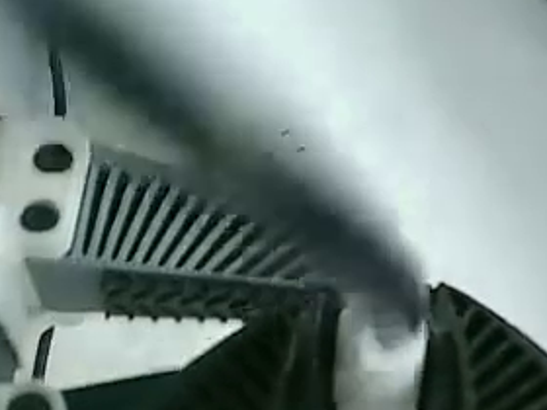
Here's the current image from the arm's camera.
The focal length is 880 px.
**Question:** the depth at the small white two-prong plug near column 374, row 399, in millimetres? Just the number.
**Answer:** 122

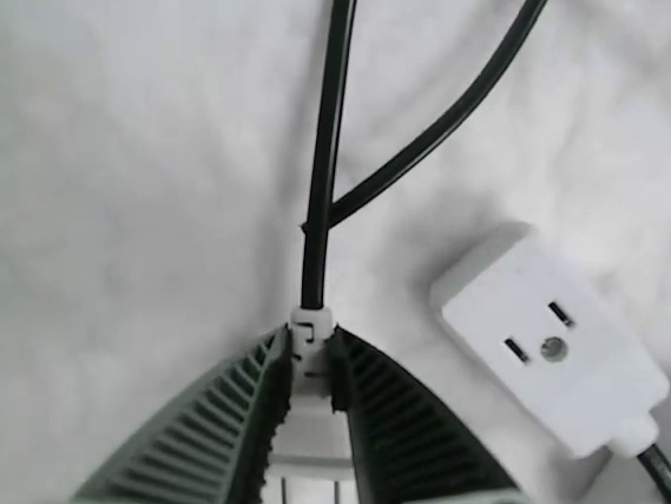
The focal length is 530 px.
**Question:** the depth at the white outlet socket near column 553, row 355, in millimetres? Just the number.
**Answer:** 135

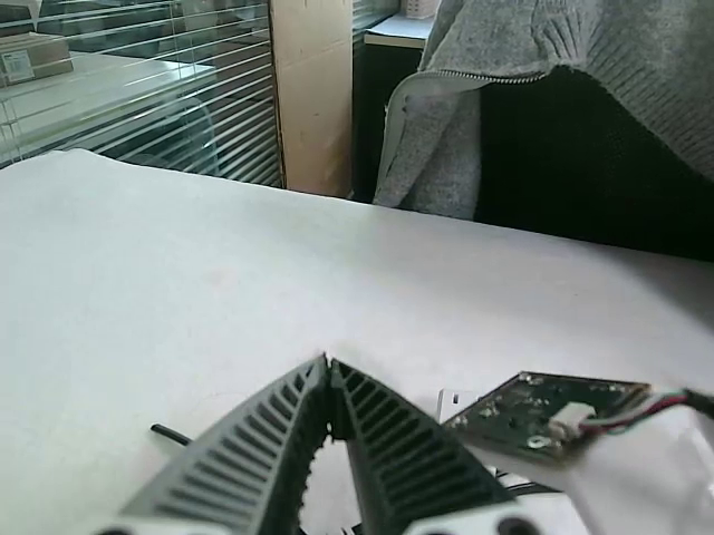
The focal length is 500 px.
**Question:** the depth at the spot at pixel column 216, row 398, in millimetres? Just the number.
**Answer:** 283

